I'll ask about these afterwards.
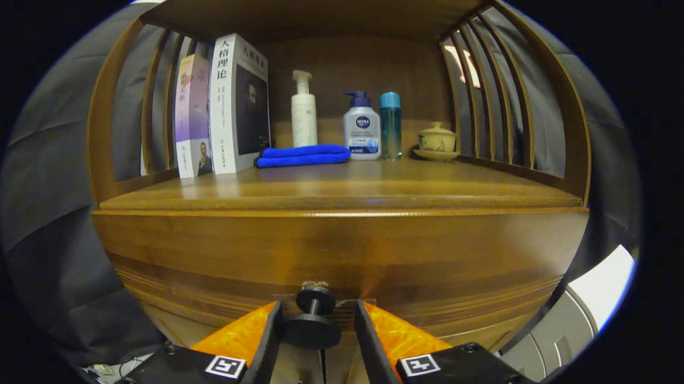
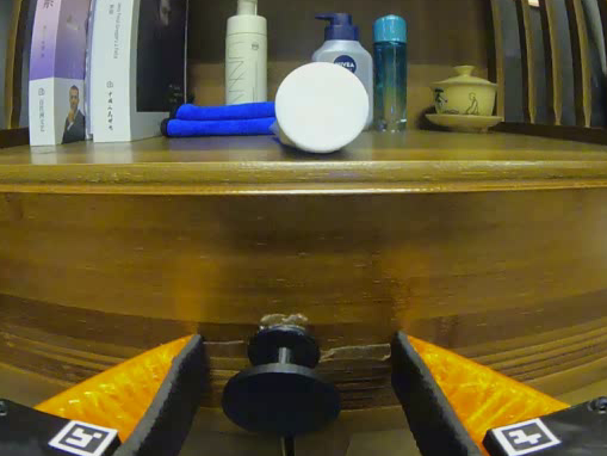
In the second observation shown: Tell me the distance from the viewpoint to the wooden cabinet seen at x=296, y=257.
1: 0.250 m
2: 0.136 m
2

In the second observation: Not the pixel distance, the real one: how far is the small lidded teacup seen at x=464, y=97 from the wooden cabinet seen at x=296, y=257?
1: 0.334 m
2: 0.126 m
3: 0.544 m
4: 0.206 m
1

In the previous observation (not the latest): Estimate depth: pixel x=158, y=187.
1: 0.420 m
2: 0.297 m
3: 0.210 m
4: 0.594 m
3

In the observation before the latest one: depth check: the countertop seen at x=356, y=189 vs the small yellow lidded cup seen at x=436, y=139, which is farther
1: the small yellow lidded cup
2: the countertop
1

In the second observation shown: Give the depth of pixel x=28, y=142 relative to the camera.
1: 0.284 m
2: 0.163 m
1

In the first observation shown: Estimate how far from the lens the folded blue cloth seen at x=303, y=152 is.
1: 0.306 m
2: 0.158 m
1

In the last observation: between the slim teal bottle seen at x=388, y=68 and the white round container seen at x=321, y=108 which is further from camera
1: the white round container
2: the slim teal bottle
2

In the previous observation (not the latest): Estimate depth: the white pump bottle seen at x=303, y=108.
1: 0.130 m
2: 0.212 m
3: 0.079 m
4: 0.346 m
4

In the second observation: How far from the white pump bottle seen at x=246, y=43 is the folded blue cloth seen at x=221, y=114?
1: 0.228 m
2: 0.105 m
2

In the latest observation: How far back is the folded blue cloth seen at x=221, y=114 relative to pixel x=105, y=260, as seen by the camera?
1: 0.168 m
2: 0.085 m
1

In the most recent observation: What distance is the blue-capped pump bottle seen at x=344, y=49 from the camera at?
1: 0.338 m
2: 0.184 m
1

